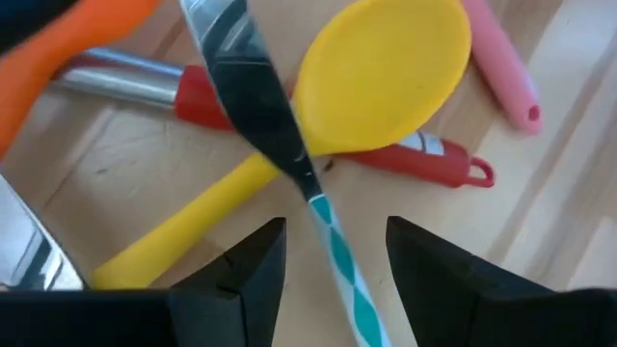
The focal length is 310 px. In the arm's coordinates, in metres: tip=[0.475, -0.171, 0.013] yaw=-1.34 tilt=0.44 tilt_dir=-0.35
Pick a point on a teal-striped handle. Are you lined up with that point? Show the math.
Teal-striped handle: pixel (332, 253)
Spot straight below the gripper: (339, 231)
Error right in the picture ~ -0.005 m
Error up in the picture ~ -0.006 m
Picture right, in the arm's axes = (cos(yaw), sin(yaw)) = (cos(-1.34), sin(-1.34)) = (0.229, -0.973)
Picture up, in the arm's axes = (-sin(yaw), cos(yaw)) = (0.973, 0.229)
Move = error right * picture right + error up * picture up = -0.005 * (0.229, -0.973) + (-0.006) * (0.973, 0.229) = (-0.007, 0.003) m
New position = tip + move = (0.475, -0.171) + (-0.007, 0.003) = (0.468, -0.168) m
Distance to move = sqrt((-0.007)**2 + 0.003**2) = 0.008 m
Lined up (within 0.02 m)? 0.008 < 0.02, so yes
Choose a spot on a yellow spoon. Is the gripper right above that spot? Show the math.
Yellow spoon: pixel (387, 66)
Spot straight below the gripper: (339, 231)
Error right in the picture ~ 0.011 m
Error up in the picture ~ 0.054 m
Picture right, in the arm's axes = (cos(yaw), sin(yaw)) = (cos(-1.34), sin(-1.34)) = (0.229, -0.973)
Picture up, in the arm's axes = (-sin(yaw), cos(yaw)) = (0.973, 0.229)
Move = error right * picture right + error up * picture up = 0.011 * (0.229, -0.973) + 0.054 * (0.973, 0.229) = (0.055, 0.002) m
New position = tip + move = (0.475, -0.171) + (0.055, 0.002) = (0.530, -0.169) m
Distance to move = sqrt(0.055**2 + 0.002**2) = 0.055 m
Lined up (within 0.02 m)? 0.055 >= 0.02, so no
